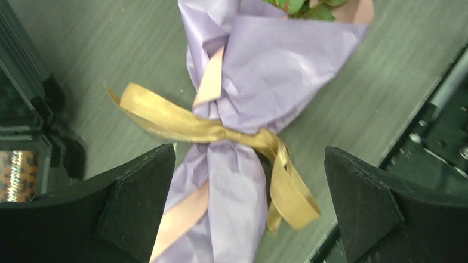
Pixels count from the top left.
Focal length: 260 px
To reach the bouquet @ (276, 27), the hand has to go right.
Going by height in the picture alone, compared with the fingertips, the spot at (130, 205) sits lower.
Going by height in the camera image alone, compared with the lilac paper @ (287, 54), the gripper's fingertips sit lower.
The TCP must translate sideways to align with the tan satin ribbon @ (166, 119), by 76 mm left.
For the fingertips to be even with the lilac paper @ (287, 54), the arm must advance 76 mm.
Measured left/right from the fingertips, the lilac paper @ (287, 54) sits 29 mm right.
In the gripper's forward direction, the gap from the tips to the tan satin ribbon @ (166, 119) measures 71 mm.
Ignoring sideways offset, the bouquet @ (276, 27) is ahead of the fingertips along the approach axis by 84 mm.
